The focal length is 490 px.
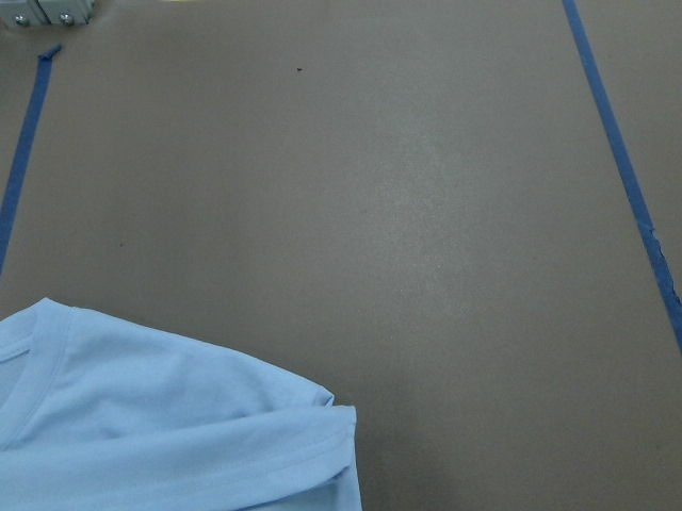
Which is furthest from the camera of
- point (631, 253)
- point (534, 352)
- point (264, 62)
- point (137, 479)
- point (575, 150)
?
point (264, 62)

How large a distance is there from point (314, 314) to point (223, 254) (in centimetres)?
6.8

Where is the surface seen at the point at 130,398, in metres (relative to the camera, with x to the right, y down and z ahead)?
(-0.113, 0.077, 0.263)

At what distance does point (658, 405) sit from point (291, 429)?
0.647ft

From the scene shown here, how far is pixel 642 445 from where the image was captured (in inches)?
10.09

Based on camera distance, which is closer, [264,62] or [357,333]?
[357,333]

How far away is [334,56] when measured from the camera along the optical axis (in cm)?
36.8

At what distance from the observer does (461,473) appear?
250 millimetres

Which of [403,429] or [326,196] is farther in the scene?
[326,196]

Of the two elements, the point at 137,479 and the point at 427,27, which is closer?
the point at 137,479

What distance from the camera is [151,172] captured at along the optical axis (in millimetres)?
323

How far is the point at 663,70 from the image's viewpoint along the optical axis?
1.201ft

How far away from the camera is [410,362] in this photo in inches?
10.78

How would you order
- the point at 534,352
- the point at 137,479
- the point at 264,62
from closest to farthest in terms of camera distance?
the point at 137,479, the point at 534,352, the point at 264,62

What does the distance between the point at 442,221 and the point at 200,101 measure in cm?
18.9

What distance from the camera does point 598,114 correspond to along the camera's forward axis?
0.348 meters

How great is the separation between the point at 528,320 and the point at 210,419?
185 mm

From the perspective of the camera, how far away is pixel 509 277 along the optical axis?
29.6 centimetres

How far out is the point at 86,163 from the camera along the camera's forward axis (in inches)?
12.83

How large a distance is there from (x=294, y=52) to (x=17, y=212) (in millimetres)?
218

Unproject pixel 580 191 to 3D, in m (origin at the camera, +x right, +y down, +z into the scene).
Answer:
(0.155, -0.041, 0.321)

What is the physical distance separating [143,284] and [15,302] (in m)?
0.073

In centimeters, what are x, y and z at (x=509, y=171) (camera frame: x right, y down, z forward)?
(11.1, -5.5, 32.7)
